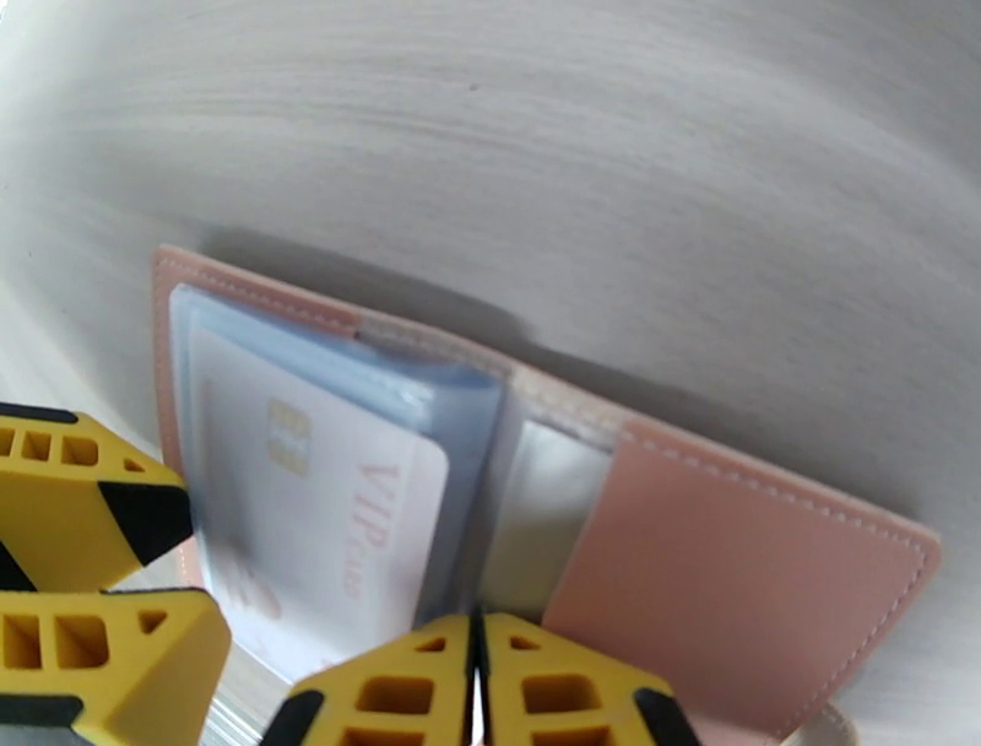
My fingers vs the white card at pixel (318, 496): how far apart, left to right (m)? Tell me briefly.
0.030m left, more or less.
My fingers vs the card holder at pixel (737, 578): how far apart, left to right (m)? Tell me briefly.
0.034m right, more or less.
